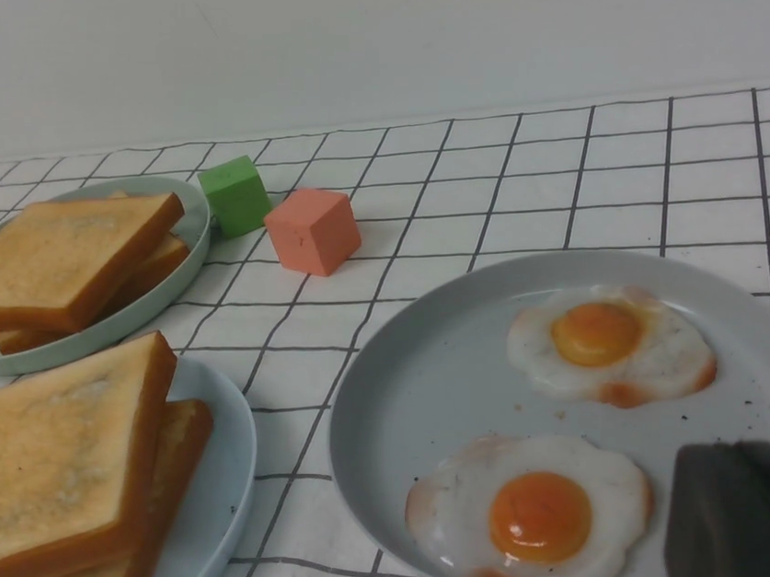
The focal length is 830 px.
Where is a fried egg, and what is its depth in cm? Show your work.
Position in the image: (529, 512)
Edges: (405, 517), (649, 517)
Span in pixels = 649 − 405 = 244 px
True span ≈ 8.8 cm
Distance = focal length × true span / span in pixels = 830 × 8.8 / 244 = 29.9 cm
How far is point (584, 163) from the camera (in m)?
0.497
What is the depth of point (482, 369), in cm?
37.5
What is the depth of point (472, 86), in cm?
57.3
